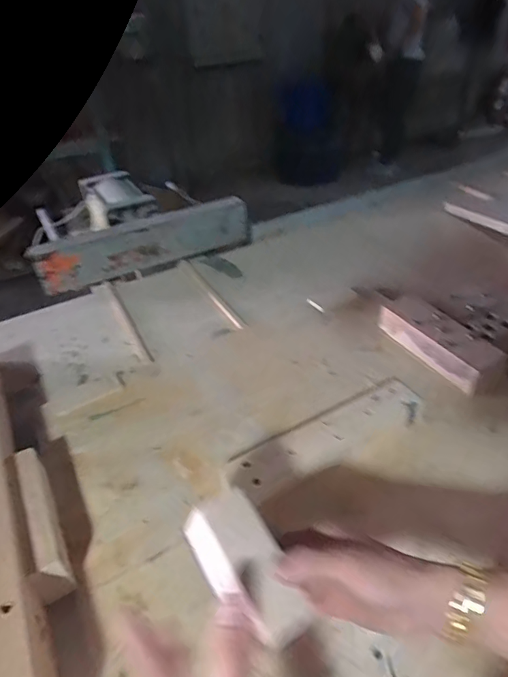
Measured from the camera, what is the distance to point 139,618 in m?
0.479

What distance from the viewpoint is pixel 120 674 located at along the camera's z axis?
44.5 cm

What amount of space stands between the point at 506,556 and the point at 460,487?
92 millimetres

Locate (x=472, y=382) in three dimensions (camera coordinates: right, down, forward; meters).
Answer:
(0.337, 0.068, 0.694)

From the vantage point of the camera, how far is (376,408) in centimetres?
64.6

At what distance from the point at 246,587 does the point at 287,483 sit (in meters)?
0.254

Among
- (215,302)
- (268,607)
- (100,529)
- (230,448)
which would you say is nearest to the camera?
(268,607)

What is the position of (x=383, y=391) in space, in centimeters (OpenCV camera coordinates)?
(19.1, 7.9, 66.7)

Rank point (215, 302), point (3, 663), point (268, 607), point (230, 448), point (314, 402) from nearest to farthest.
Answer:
point (268, 607) < point (3, 663) < point (230, 448) < point (314, 402) < point (215, 302)

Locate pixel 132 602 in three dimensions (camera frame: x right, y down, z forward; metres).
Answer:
(-0.133, 0.289, 0.493)

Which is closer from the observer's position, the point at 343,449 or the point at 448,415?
the point at 343,449

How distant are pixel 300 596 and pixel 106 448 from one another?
0.429 meters

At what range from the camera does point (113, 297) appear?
1019 mm

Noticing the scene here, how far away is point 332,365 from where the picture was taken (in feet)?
2.561

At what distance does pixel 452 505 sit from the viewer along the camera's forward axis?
554 millimetres

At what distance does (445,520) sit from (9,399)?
689 millimetres

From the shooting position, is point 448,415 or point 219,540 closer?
point 219,540

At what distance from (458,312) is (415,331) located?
12.2cm

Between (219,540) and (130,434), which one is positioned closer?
(219,540)

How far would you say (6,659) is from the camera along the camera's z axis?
38.6 cm

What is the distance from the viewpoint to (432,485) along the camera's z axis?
59.3cm

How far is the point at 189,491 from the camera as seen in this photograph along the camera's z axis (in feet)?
1.961

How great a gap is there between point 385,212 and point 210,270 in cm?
57.9
